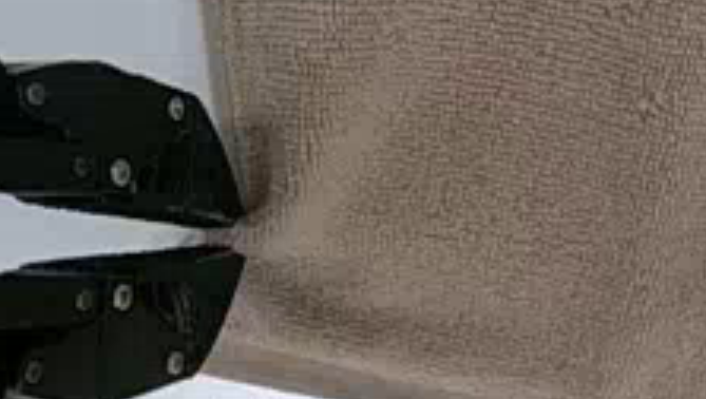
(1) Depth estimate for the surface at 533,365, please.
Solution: About 8.1 inches from the camera.
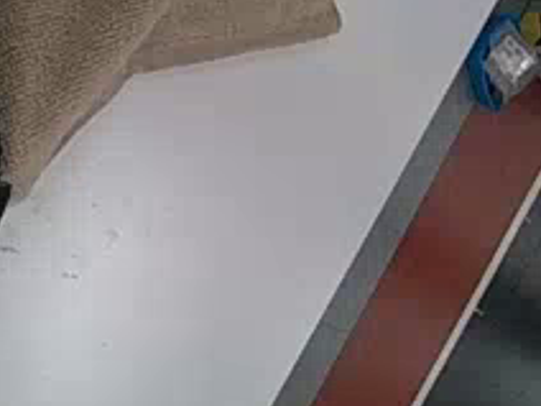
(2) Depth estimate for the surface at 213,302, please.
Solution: About 16.8 inches from the camera.
